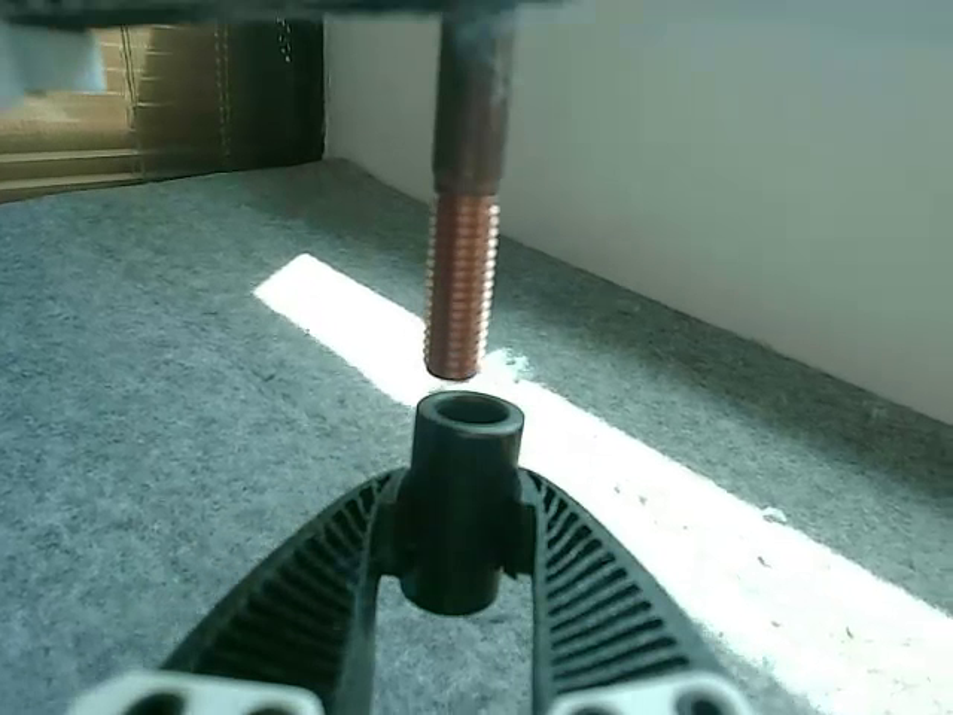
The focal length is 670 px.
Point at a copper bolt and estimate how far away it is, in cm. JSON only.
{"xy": [462, 261], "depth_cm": 9.9}
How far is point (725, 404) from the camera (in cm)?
41.5
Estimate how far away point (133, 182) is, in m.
0.652
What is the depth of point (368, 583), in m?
0.096
